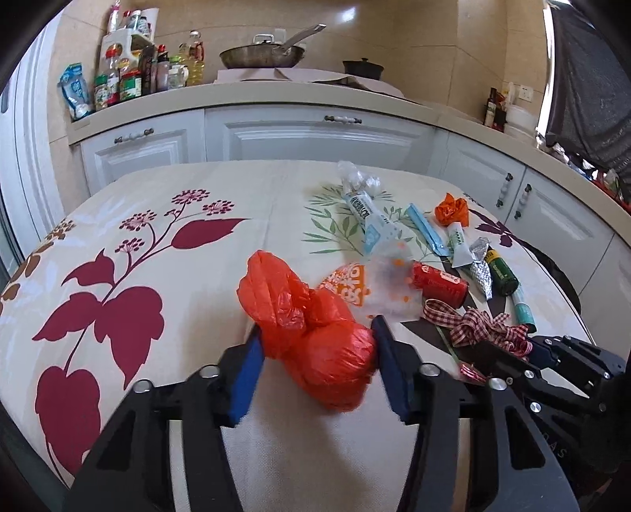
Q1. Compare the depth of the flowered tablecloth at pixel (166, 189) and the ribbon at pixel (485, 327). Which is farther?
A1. The flowered tablecloth.

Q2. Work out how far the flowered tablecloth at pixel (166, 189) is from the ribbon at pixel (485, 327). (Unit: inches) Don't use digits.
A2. Seventeen inches.

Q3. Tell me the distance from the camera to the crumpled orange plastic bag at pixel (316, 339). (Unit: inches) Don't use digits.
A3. Four inches.

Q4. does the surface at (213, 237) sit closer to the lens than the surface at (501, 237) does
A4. Yes.

